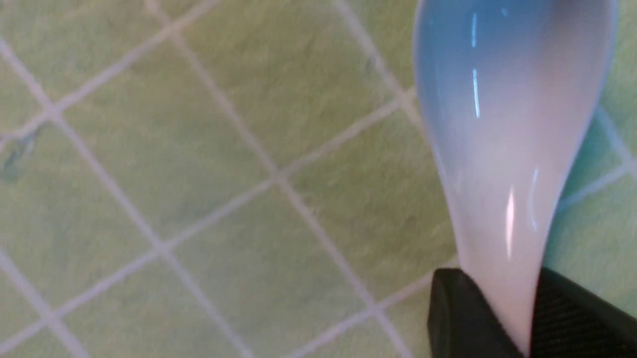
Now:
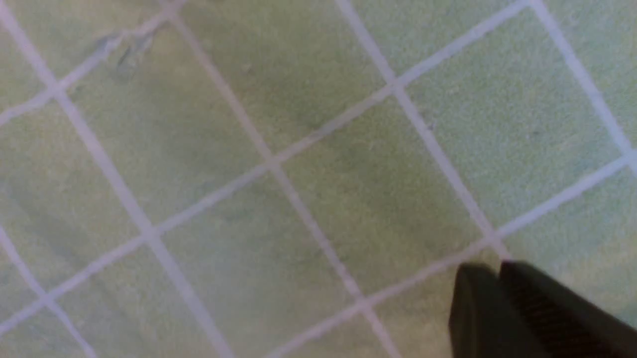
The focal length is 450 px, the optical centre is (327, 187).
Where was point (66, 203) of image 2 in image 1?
out of view
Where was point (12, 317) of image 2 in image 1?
out of view
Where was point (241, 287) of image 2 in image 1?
out of view
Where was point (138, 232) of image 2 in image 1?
[56, 334]
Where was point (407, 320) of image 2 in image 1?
out of view
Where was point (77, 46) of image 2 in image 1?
out of view
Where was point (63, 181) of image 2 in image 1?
out of view
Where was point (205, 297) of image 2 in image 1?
out of view
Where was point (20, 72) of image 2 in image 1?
out of view
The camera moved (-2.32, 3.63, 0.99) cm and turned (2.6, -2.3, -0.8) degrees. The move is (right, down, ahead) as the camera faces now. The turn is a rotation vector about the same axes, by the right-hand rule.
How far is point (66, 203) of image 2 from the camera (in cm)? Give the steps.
In image 1: out of view, so can't triangulate
Estimated depth ≈ 12.7 cm
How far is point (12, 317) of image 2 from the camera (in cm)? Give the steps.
In image 1: out of view, so can't triangulate
Estimated depth ≈ 13.5 cm
